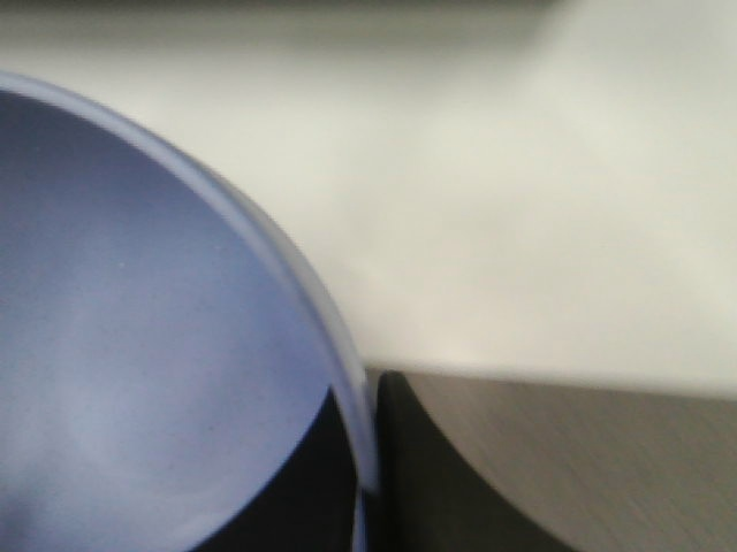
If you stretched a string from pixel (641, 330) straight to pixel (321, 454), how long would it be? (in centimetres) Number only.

37.3

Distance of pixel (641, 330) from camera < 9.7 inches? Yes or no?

no

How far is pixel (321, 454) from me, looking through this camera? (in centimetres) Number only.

8.3

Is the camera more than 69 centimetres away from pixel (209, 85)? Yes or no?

no

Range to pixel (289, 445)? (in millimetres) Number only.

159

